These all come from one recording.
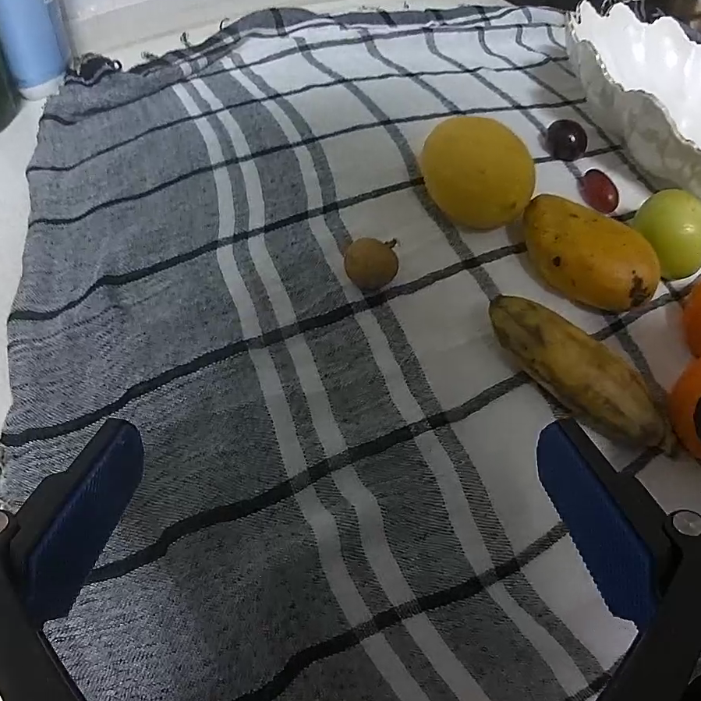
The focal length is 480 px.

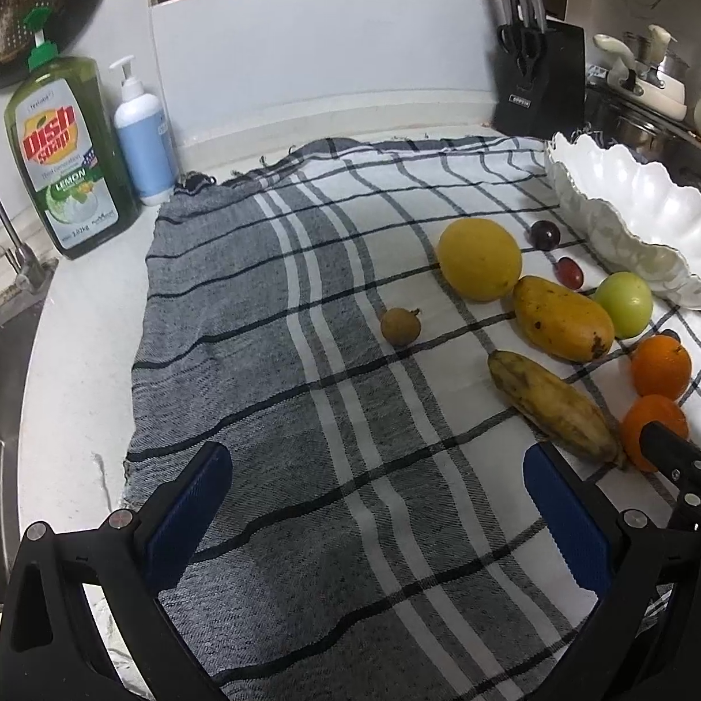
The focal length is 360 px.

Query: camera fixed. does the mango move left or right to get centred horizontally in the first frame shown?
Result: left
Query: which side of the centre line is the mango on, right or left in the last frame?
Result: right
